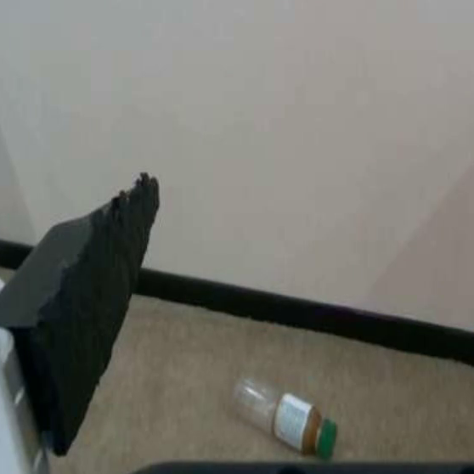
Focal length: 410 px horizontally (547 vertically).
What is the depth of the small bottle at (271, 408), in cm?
64.9
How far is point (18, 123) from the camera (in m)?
0.856
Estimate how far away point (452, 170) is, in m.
0.732
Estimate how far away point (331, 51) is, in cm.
71.2
